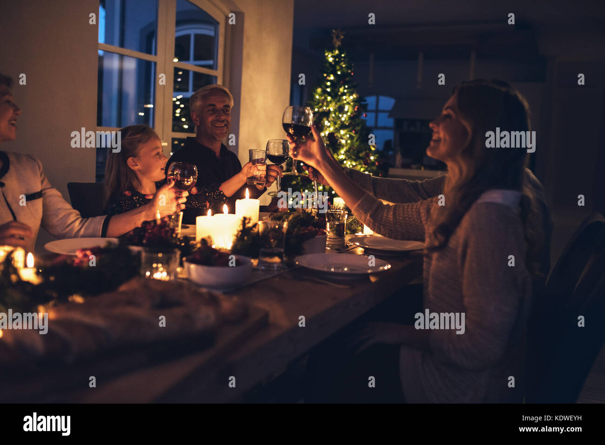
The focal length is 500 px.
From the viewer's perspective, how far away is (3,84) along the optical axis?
176cm

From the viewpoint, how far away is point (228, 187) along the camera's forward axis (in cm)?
257

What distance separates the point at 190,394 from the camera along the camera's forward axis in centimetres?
76

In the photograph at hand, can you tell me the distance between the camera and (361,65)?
34.9 feet

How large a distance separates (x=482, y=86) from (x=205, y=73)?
3768 mm

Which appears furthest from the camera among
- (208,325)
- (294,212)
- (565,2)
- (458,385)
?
(565,2)

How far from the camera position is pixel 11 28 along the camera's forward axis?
2695mm

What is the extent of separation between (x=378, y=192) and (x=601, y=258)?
3.41ft

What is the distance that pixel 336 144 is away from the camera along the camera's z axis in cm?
598

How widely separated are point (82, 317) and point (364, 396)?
0.82 meters

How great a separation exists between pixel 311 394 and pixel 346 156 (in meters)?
4.76

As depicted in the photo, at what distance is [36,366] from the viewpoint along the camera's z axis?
0.72 meters

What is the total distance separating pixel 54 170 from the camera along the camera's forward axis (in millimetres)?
3045

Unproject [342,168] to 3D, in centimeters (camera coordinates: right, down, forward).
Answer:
(16, -22, 203)

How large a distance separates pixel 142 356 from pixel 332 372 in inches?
31.0

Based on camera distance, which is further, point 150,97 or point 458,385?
point 150,97

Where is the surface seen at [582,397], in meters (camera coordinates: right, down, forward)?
(1.39, 0.87, 2.46)

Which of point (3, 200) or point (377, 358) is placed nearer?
point (377, 358)

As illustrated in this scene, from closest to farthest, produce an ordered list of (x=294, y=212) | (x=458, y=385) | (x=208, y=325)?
(x=208, y=325), (x=458, y=385), (x=294, y=212)

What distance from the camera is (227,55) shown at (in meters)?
4.77

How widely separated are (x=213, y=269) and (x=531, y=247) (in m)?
0.81

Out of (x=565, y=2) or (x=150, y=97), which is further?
(x=565, y=2)

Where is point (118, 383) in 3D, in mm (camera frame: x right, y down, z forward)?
(-264, 231, 713)
